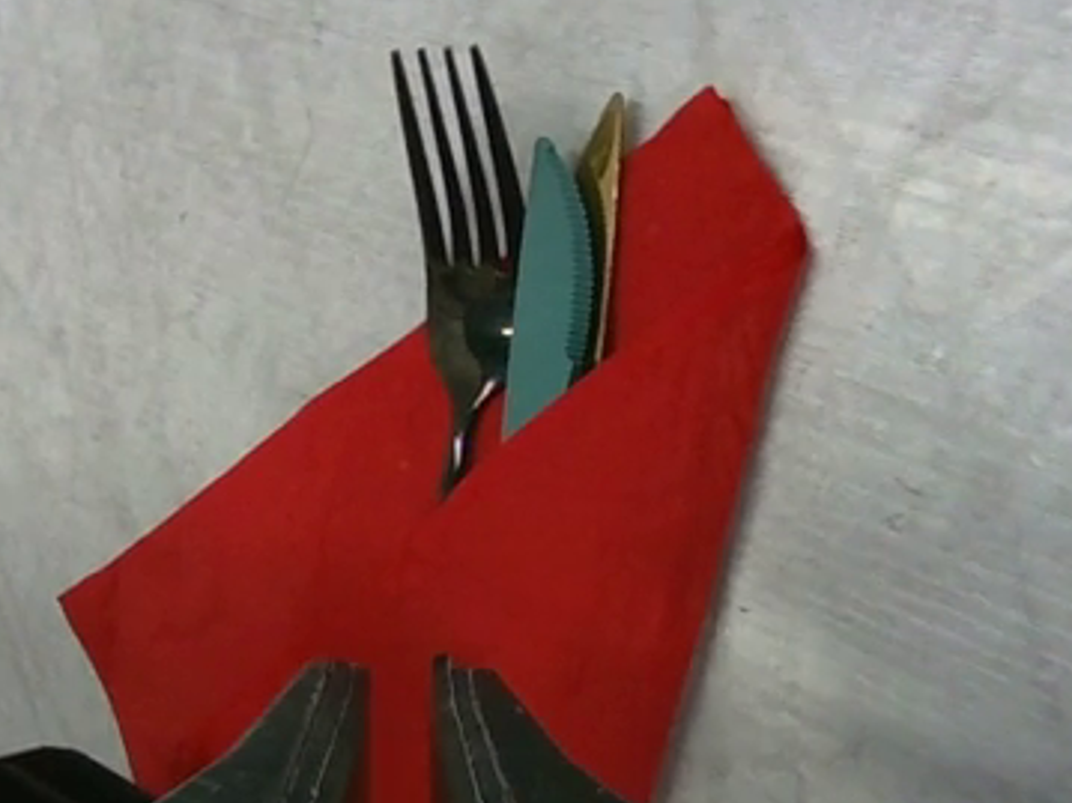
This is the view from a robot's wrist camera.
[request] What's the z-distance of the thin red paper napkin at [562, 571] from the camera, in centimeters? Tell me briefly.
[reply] The range from the camera to the thin red paper napkin at [562, 571] is 20.6 cm.
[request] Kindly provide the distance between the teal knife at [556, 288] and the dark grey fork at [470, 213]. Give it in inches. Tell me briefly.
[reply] From the teal knife at [556, 288] to the dark grey fork at [470, 213] it is 1.1 in.
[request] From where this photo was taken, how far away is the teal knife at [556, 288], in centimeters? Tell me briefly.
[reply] The camera sees the teal knife at [556, 288] at a depth of 19.6 cm.
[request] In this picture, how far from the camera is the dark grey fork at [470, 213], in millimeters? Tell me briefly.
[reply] The z-distance from the camera to the dark grey fork at [470, 213] is 214 mm.
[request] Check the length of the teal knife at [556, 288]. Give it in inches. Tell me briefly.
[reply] The estimate for the length of the teal knife at [556, 288] is 1.6 in.
